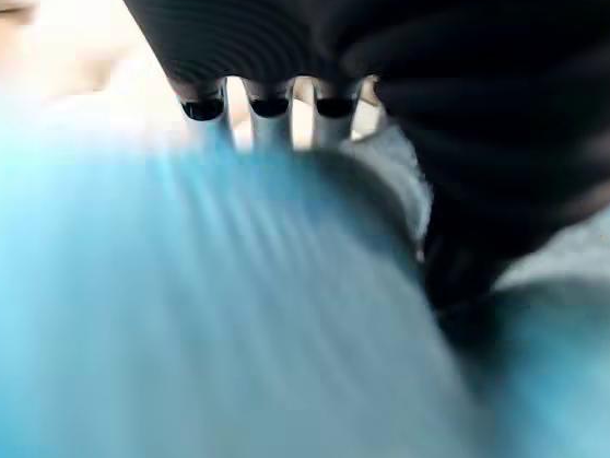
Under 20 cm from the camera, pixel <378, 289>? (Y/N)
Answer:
Y
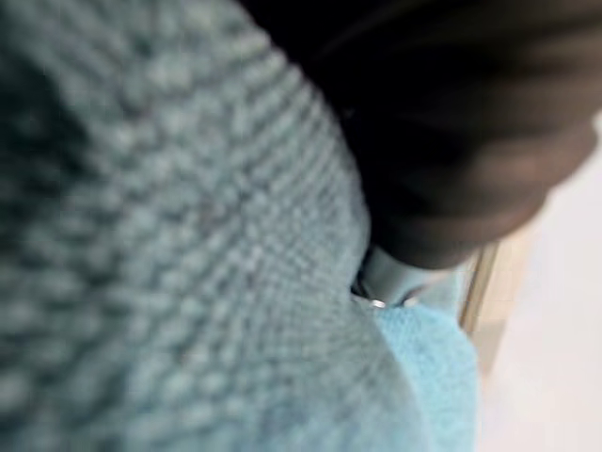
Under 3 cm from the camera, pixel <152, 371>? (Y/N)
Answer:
N
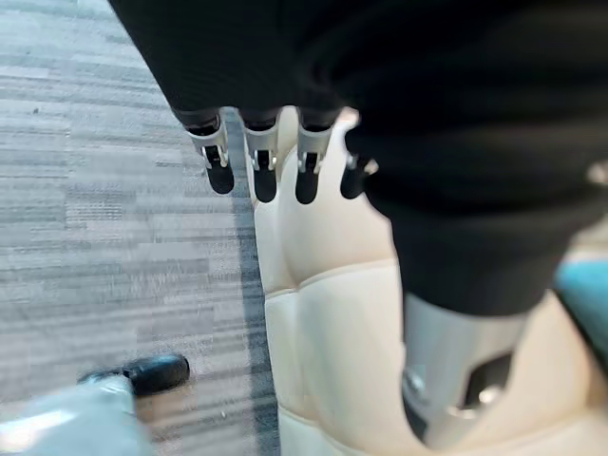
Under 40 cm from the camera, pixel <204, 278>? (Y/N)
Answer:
N
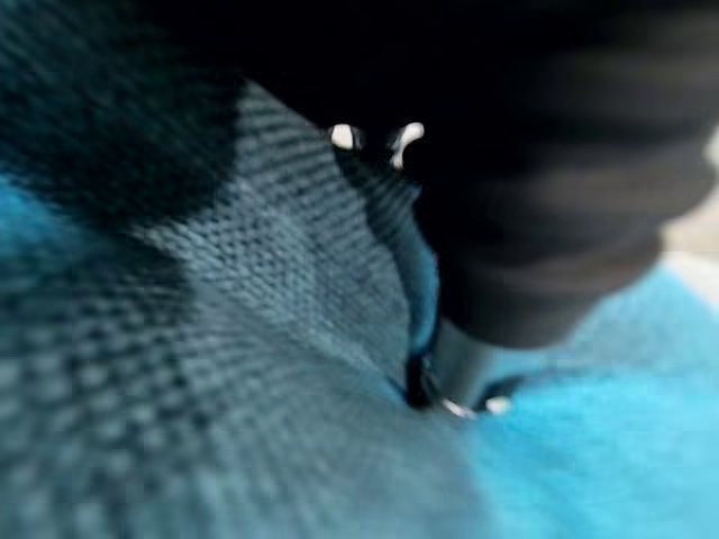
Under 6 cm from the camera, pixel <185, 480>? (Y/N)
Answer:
Y
